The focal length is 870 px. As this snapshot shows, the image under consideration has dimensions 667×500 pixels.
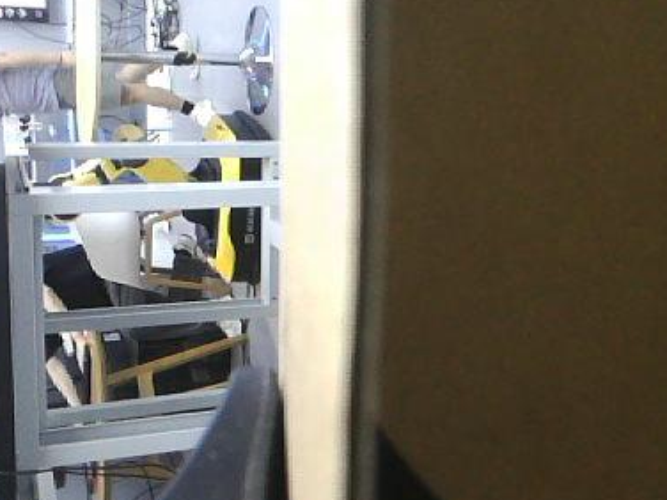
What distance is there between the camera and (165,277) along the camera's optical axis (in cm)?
478.4

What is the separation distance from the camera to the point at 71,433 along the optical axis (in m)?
2.20

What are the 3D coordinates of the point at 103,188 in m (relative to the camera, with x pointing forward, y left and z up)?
(2.030, 0.540, 0.144)

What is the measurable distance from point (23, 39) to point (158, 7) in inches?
41.81

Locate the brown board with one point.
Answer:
(609,172)

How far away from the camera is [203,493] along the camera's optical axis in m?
0.09

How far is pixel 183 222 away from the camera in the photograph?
4.88 meters

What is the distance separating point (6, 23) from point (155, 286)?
2817 mm

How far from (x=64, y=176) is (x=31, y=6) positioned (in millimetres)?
3490

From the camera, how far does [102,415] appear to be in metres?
2.46

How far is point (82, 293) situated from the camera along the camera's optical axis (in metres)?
4.82

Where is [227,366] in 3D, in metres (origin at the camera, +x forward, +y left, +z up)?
(4.795, 0.576, -0.633)

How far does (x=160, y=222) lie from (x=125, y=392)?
0.99 metres

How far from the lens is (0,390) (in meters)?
2.02

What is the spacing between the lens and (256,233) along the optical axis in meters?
4.13
